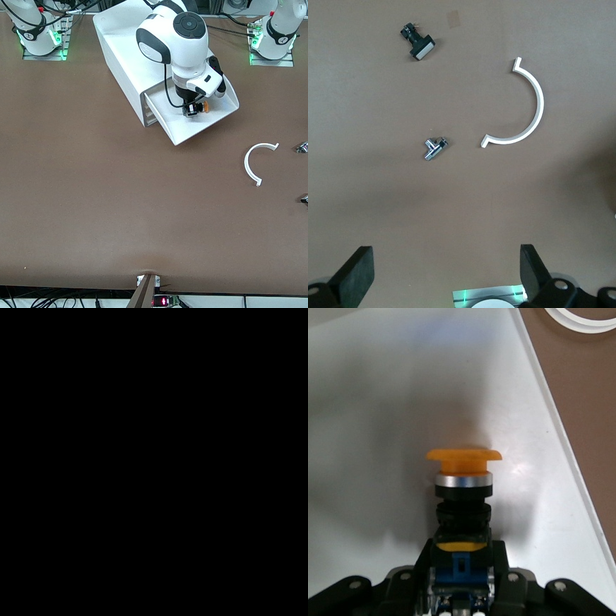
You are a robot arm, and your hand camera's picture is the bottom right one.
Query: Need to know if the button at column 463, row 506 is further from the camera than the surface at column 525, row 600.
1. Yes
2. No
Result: 1
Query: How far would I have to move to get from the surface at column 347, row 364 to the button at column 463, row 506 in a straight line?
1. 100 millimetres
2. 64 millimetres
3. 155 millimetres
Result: 1
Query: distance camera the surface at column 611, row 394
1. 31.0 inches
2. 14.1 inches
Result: 2
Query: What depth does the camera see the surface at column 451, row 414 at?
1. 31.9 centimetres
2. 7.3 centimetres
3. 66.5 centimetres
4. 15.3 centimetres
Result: 4
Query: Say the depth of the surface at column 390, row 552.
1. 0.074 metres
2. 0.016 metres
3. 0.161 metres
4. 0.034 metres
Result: 3
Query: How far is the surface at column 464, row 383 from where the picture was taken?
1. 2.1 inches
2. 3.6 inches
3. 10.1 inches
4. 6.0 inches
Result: 4
